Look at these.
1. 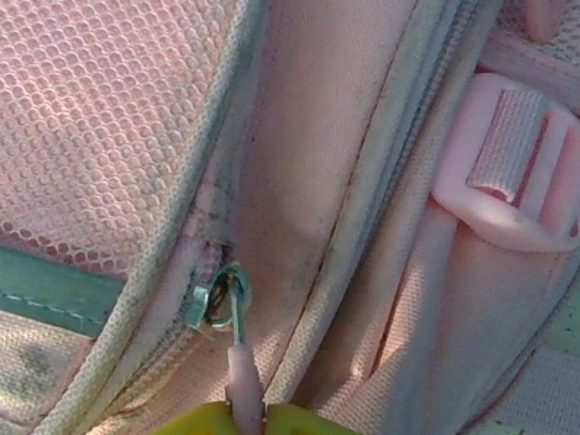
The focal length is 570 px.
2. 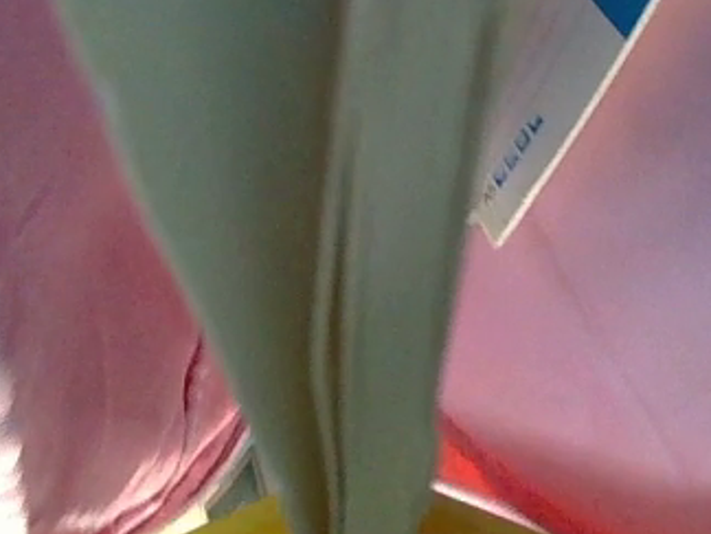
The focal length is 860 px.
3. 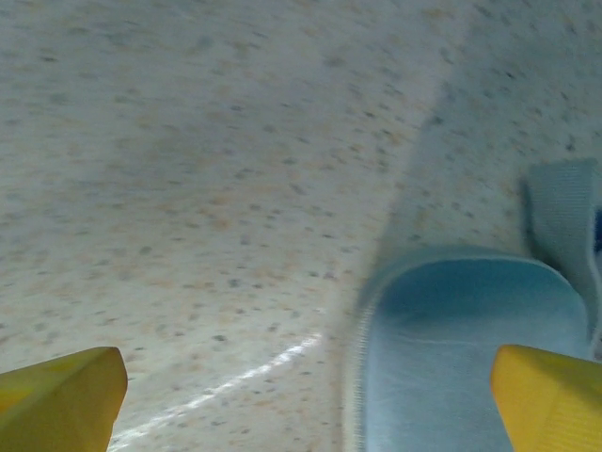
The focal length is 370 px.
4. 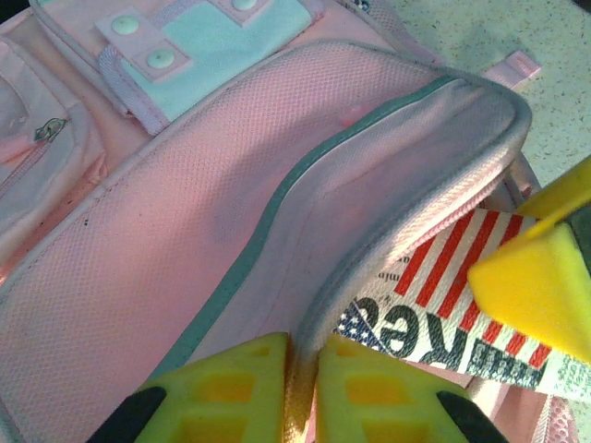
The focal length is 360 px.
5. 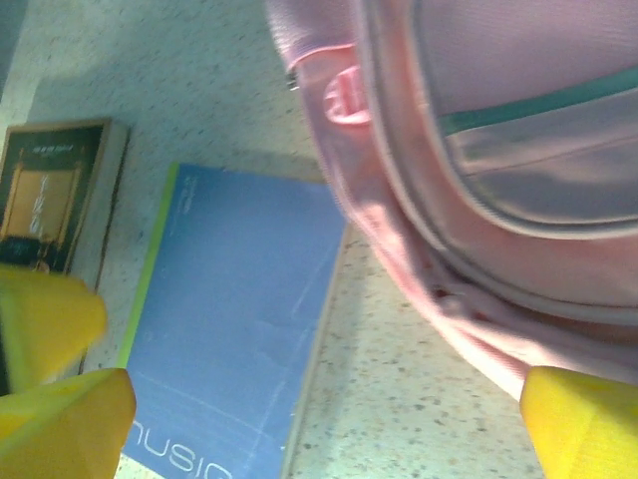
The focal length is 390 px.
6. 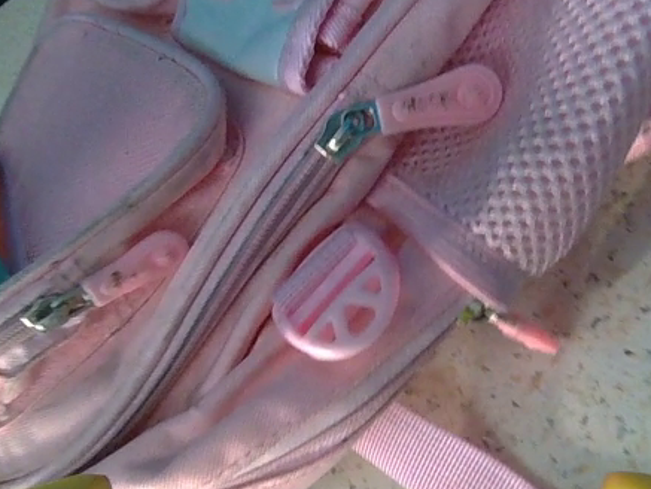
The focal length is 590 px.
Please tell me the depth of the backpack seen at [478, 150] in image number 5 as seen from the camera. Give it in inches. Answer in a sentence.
Judging by eye, the backpack seen at [478, 150] in image number 5 is 5.8 inches from the camera.
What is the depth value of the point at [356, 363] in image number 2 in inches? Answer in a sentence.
The depth of the point at [356, 363] in image number 2 is 2.6 inches.
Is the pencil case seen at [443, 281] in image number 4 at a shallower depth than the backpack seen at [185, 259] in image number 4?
Yes.
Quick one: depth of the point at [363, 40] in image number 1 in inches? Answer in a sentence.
Judging by eye, the point at [363, 40] in image number 1 is 4.2 inches from the camera.
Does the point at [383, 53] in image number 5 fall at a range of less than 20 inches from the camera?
Yes.
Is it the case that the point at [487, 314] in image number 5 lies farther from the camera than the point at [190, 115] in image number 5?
No.
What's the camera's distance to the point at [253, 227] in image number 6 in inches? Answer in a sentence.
The image puts the point at [253, 227] in image number 6 at a depth of 5.9 inches.
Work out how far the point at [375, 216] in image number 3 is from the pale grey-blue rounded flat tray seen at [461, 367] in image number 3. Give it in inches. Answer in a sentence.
The pale grey-blue rounded flat tray seen at [461, 367] in image number 3 lies at a distance from the point at [375, 216] in image number 3 of about 2.6 inches.
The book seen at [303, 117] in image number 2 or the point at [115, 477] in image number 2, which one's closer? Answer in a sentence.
In the comparison between the point at [115, 477] in image number 2 and the book seen at [303, 117] in image number 2, the closer to the camera is the book seen at [303, 117] in image number 2.
